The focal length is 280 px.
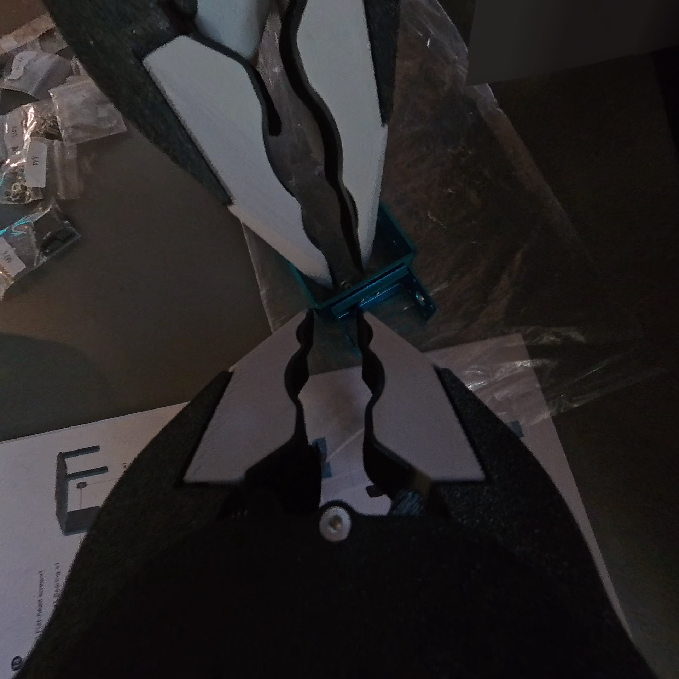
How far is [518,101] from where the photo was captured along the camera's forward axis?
17.9 cm

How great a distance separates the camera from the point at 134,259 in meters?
0.175

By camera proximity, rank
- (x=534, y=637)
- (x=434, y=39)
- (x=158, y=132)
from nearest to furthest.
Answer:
(x=534, y=637) < (x=158, y=132) < (x=434, y=39)

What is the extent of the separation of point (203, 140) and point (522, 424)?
0.175 meters

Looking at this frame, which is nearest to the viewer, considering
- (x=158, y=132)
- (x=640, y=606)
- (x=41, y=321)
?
(x=158, y=132)

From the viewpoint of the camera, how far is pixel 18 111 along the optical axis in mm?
204

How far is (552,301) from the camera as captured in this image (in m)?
0.150

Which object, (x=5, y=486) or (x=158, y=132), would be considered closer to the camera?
(x=158, y=132)

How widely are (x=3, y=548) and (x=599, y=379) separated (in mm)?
309

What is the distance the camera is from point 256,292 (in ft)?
0.541

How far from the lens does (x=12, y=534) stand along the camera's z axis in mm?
145

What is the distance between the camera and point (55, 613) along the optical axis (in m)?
0.044

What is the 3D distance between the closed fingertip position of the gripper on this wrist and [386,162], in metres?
0.102

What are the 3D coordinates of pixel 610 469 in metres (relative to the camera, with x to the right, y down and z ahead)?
(0.125, 0.060, 0.131)

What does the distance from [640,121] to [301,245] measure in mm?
219

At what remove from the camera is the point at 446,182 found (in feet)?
0.560

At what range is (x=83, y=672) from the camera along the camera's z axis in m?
0.037

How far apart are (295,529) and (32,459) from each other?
18.9 cm

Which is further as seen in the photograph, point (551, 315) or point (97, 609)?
point (551, 315)

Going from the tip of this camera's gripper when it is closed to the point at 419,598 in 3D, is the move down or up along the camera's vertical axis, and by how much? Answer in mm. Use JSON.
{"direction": "down", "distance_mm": 54}

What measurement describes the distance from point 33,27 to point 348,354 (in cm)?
35.4

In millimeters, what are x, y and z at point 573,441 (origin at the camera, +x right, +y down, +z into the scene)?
(111, 49, 135)

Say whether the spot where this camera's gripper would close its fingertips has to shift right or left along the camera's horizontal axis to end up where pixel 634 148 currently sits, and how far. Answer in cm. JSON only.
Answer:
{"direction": "right", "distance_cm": 17.1}

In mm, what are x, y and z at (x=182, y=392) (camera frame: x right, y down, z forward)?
(-86, 29, 155)

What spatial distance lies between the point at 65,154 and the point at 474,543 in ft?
0.977

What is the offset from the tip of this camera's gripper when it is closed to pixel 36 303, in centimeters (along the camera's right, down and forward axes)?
(-18.4, -0.8, 2.1)

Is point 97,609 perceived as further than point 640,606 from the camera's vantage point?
No
